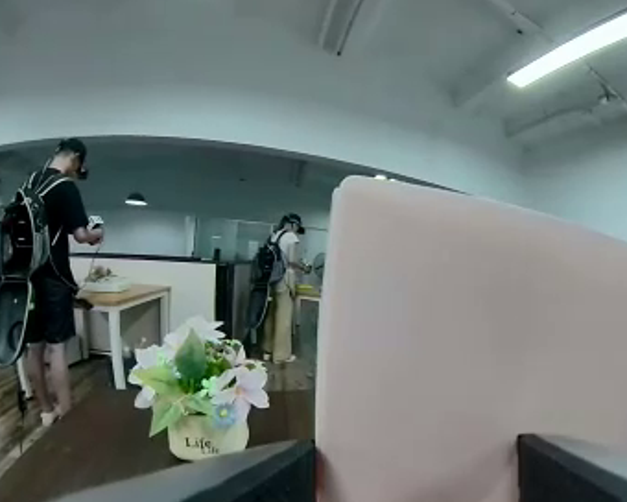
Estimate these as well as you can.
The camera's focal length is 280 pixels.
Along the viewing direction, how far away is pixel (563, 80), in m?
1.90 m
Pixel (270, 403) or pixel (259, 144): which one is farther away from the camera?
pixel (259, 144)
How far from pixel (478, 93) is pixel (233, 338), in m?
3.67 m
